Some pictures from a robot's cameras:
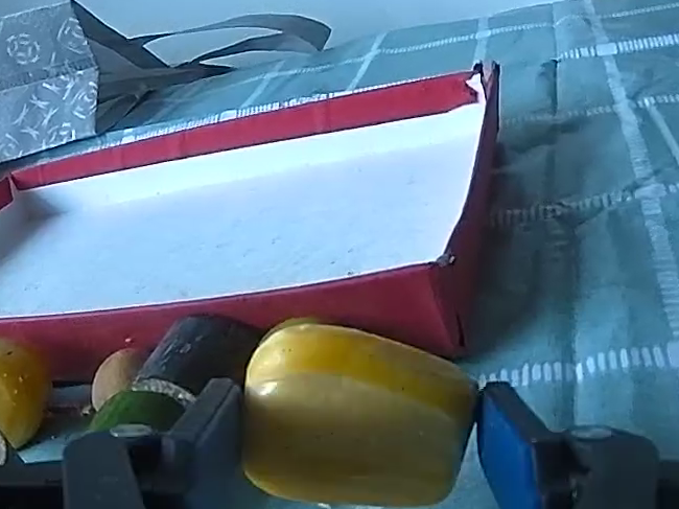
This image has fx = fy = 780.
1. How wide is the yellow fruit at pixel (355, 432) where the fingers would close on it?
3.9 centimeters
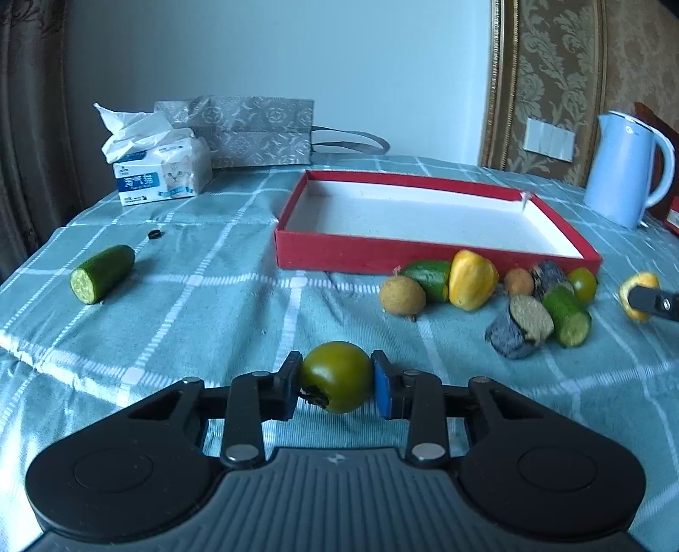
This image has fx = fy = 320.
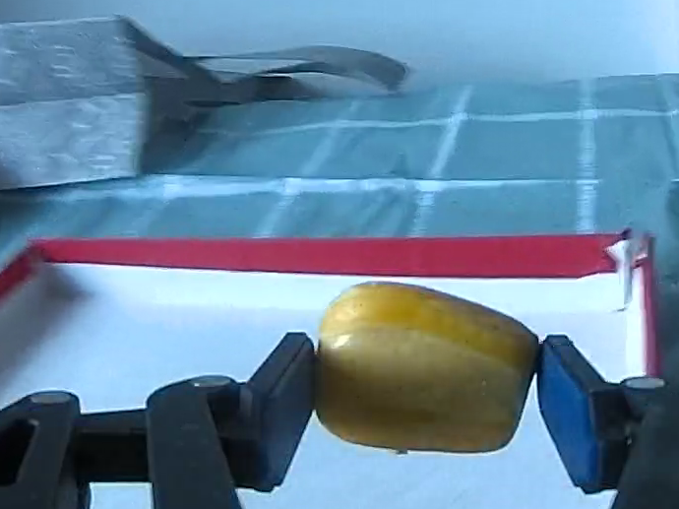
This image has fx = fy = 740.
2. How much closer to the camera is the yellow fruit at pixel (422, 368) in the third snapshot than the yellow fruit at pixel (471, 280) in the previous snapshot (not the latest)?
7.4 centimeters
